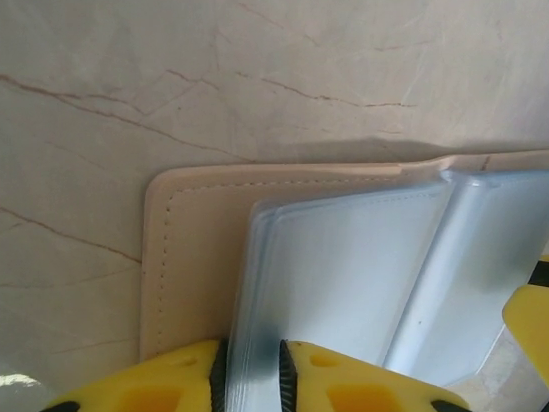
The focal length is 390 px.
Operator: Looking at this photo, what's the depth of point [312, 303]? A rough figure will do.
Robot: 0.09 m
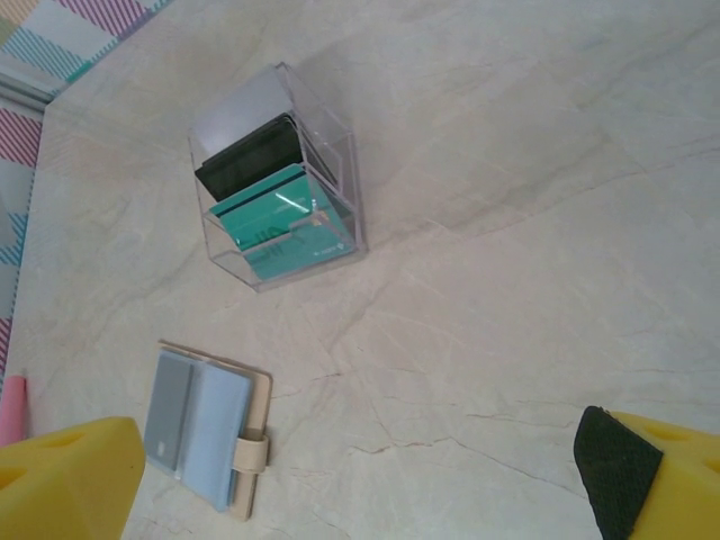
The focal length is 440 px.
Operator: Looking at this photo, what's the depth of point [401, 468]? A rough figure will do.
Robot: 0.25 m
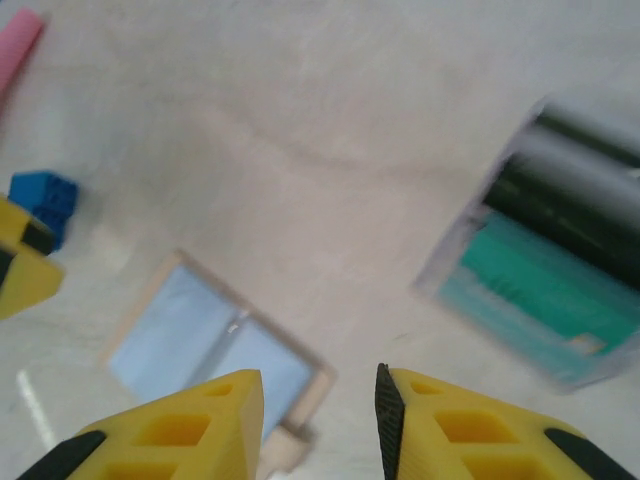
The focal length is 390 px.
Operator: Looking at this photo, what's the depth of point [265, 224]? A rough figure will do.
Robot: 0.30 m
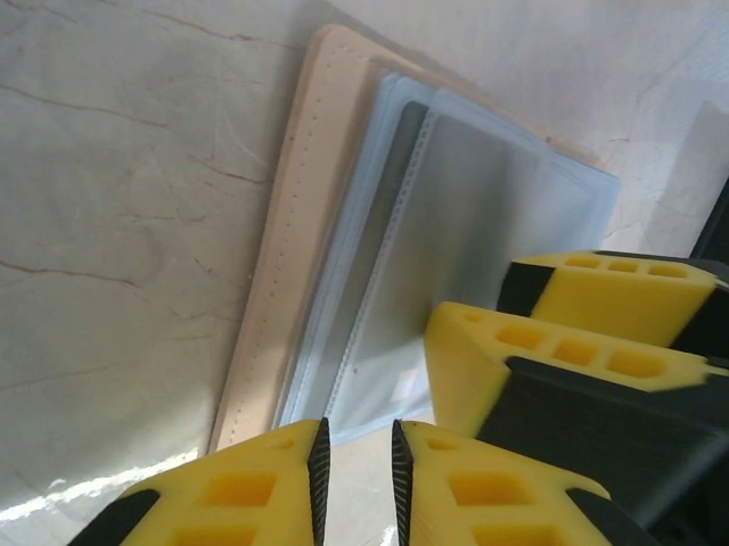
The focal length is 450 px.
Operator: Looking at this photo, what's the depth of point [476, 220]? A rough figure will do.
Robot: 0.13 m
